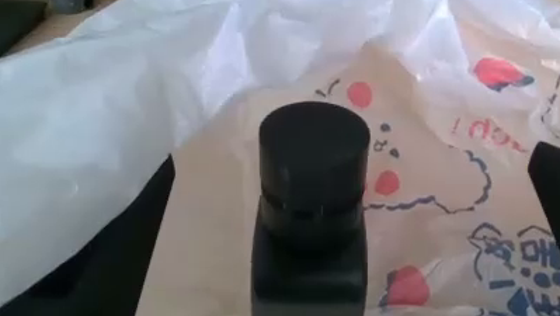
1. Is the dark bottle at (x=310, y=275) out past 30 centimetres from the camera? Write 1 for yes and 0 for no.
0
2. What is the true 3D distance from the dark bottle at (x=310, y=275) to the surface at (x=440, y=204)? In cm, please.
16.1 centimetres
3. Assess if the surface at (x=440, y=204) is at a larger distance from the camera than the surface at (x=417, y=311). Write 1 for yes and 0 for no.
1
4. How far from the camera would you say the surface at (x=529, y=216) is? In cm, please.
22.8 centimetres
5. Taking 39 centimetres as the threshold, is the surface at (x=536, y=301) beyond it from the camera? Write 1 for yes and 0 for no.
0
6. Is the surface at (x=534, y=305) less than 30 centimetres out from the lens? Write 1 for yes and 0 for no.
1
